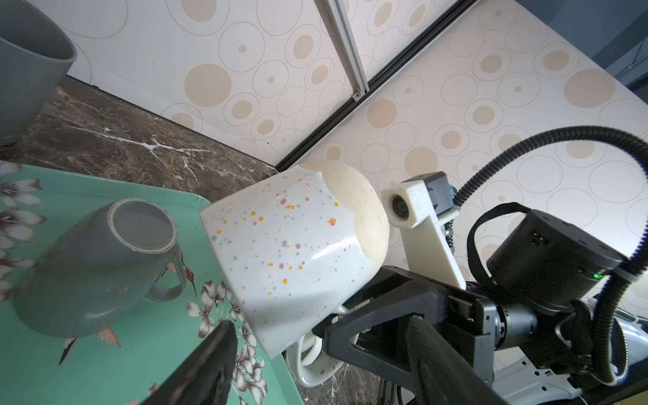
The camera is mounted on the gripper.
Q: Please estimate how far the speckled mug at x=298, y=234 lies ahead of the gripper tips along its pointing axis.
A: Roughly 1.1 in
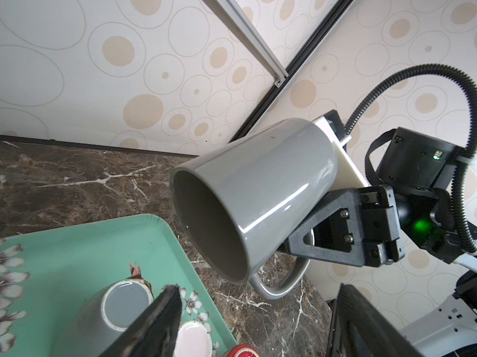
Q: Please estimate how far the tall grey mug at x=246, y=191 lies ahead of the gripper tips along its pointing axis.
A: Roughly 1.2 in
